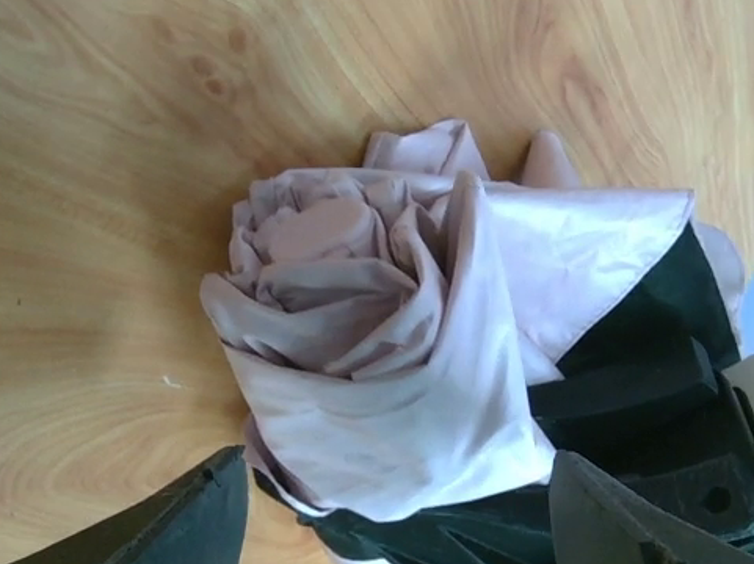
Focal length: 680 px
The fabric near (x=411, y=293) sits 6.1 in from the camera.
